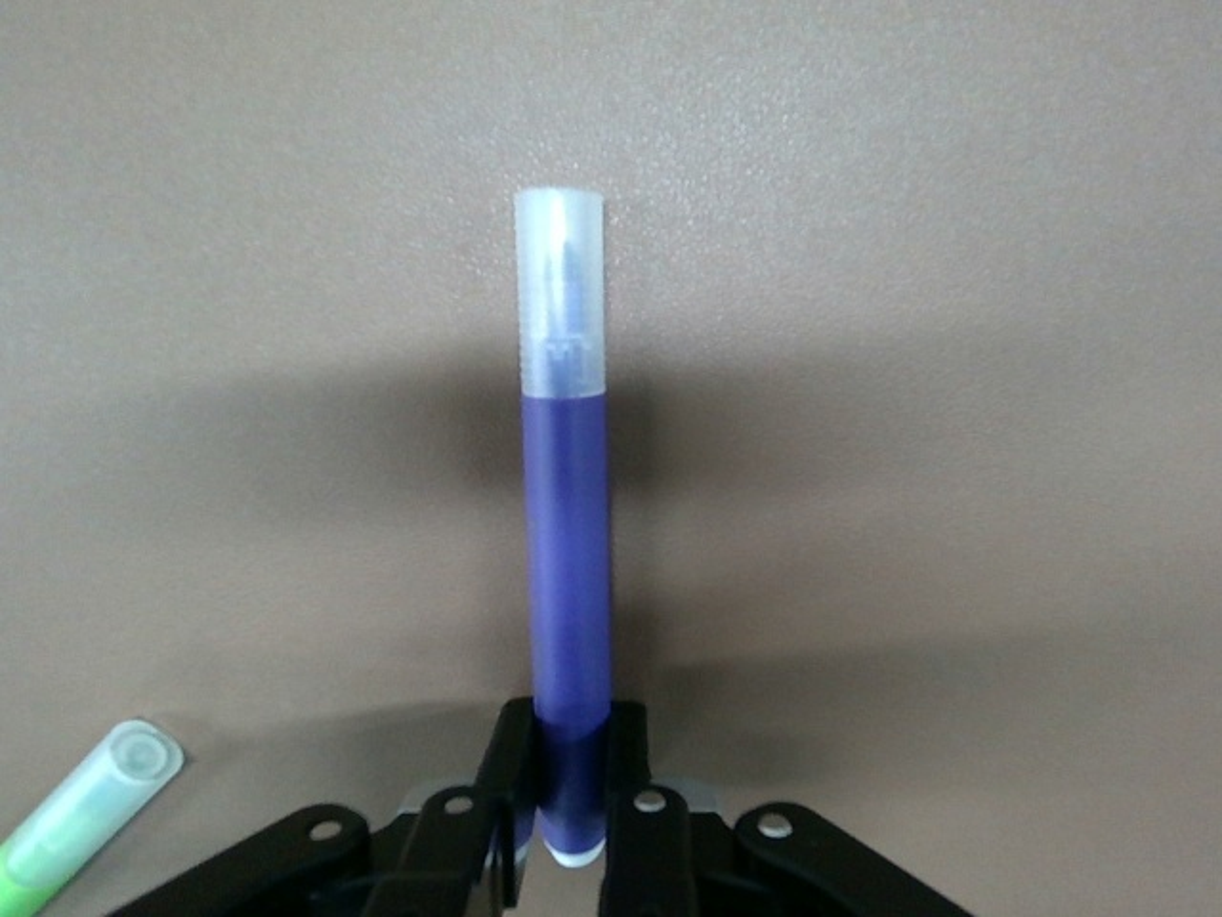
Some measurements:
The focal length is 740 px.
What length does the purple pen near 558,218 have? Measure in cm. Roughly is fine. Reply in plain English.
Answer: The maximum extent of the purple pen near 558,218 is roughly 13 centimetres.
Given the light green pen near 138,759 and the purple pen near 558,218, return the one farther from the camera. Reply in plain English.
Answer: Of the light green pen near 138,759 and the purple pen near 558,218, the camera is farther from the light green pen.
